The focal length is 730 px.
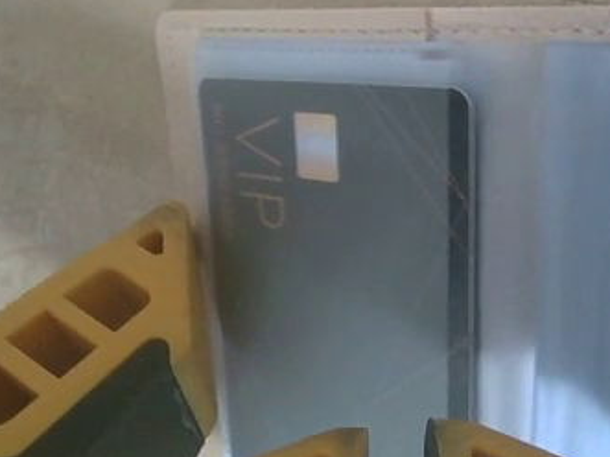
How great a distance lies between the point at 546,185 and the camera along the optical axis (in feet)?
0.33

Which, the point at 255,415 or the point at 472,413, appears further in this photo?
the point at 255,415

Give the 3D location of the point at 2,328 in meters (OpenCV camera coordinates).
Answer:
(-0.043, 0.014, 0.110)

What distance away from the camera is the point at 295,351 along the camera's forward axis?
0.13 metres

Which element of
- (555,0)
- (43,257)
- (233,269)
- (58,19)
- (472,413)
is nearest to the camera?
(555,0)

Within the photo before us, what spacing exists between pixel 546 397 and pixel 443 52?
0.06 meters

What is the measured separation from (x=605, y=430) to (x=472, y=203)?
0.04 metres

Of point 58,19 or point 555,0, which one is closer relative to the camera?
point 555,0

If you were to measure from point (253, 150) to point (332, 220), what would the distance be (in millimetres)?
20

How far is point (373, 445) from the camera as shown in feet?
0.42

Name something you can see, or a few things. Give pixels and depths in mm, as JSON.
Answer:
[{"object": "dark VIP card", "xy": [338, 257], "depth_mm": 121}]

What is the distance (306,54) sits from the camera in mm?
116

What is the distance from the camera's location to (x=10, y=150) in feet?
0.62

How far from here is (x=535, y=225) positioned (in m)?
0.10

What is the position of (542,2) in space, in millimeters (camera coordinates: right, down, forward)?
(32, -31, 95)

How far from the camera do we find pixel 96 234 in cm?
17.6

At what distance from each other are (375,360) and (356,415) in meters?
0.01

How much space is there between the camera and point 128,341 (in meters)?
0.11
